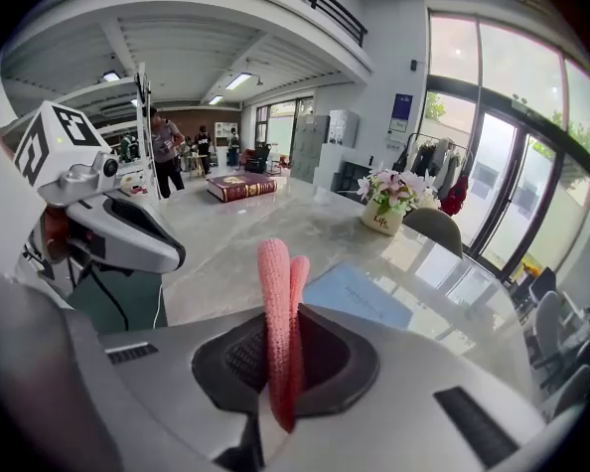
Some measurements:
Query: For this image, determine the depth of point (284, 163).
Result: About 13 feet.
